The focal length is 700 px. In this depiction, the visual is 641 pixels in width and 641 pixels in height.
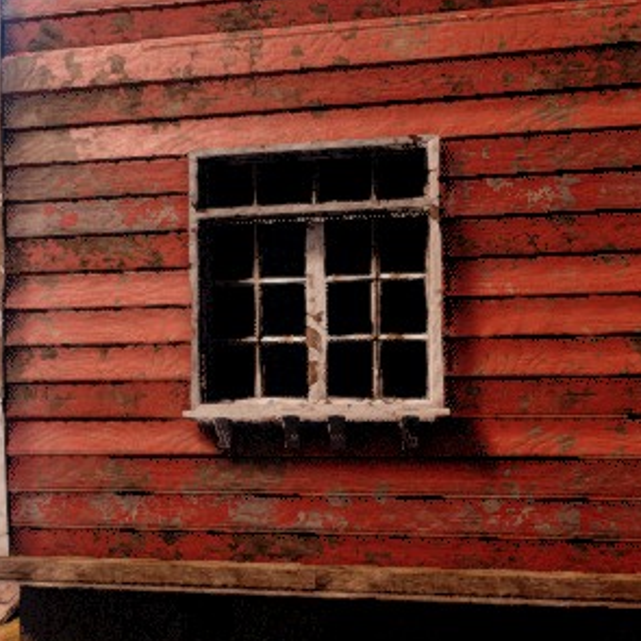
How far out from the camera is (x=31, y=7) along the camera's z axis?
173 inches

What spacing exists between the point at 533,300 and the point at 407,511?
132 centimetres

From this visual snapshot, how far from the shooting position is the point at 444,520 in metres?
3.65

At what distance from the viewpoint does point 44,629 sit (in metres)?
4.34

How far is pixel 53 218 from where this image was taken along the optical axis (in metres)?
4.31

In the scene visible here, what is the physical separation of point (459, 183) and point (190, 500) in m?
2.33

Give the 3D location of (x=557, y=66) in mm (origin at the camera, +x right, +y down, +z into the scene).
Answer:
(1260, -1330, 3608)

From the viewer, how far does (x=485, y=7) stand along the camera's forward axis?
3724 millimetres

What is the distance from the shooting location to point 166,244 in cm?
412

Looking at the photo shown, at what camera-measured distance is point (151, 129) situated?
4180mm

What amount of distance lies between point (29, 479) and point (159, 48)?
2622 mm

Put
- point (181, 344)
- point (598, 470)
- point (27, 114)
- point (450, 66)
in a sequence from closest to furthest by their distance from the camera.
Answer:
point (598, 470)
point (450, 66)
point (181, 344)
point (27, 114)

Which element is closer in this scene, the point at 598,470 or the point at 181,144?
the point at 598,470

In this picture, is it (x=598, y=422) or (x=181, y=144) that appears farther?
(x=181, y=144)

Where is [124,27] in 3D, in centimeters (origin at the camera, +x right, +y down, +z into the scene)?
(-110, -169, 425)

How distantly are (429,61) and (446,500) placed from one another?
237 cm

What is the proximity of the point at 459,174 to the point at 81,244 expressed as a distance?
2228 mm

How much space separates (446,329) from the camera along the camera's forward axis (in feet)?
12.1

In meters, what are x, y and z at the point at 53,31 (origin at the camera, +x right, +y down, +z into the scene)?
(-1.54, -1.69, 4.37)

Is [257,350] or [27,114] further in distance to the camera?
[27,114]

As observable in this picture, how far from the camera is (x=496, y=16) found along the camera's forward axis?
12.1 feet

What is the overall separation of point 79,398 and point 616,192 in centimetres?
322

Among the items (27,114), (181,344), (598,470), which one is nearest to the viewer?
(598,470)
